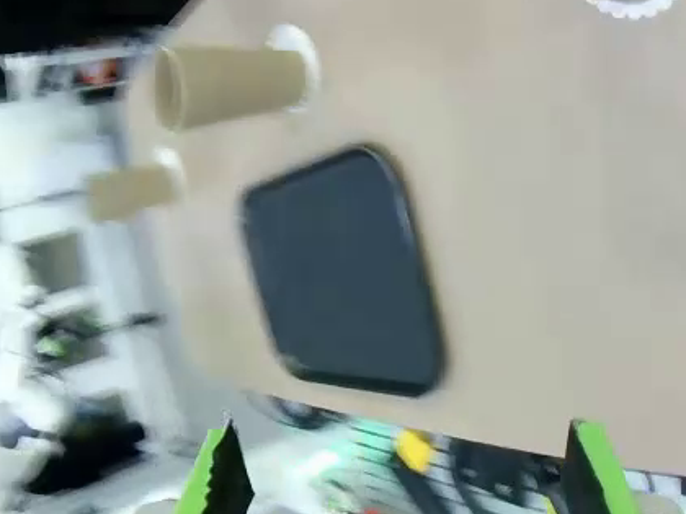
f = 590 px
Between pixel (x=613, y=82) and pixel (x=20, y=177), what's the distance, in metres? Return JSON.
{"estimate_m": 4.25}
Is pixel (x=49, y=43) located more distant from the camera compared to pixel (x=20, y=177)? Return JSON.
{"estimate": false}
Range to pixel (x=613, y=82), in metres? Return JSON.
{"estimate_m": 0.37}
